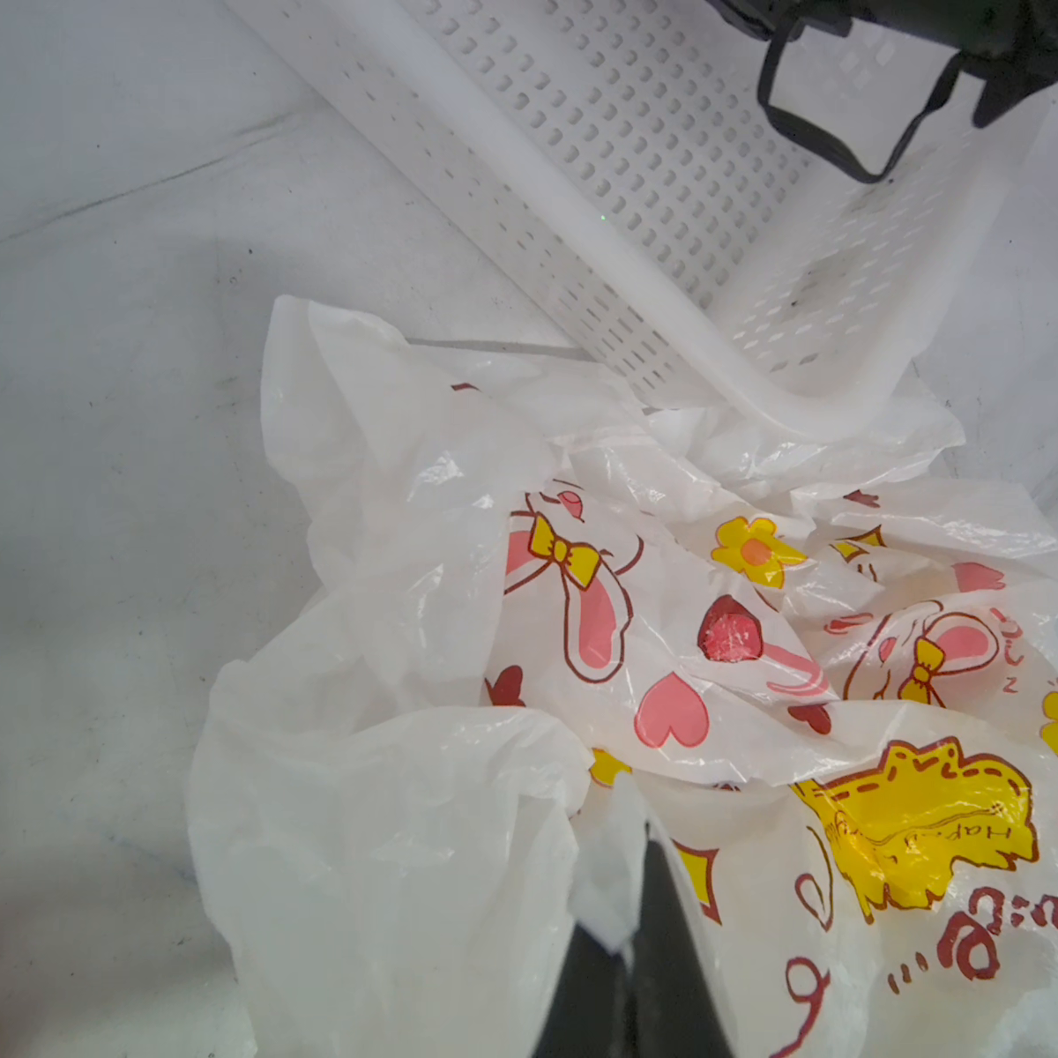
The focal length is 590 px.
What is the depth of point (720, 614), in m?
0.215
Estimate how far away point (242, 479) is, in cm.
20.1
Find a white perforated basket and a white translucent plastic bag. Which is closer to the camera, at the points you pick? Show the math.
White perforated basket: pixel (754, 280), depth ≈ 29.4 cm
White translucent plastic bag: pixel (824, 611), depth ≈ 25.7 cm
Compare the depths: 25.7 < 29.4
Closer: white translucent plastic bag
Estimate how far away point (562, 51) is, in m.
0.267
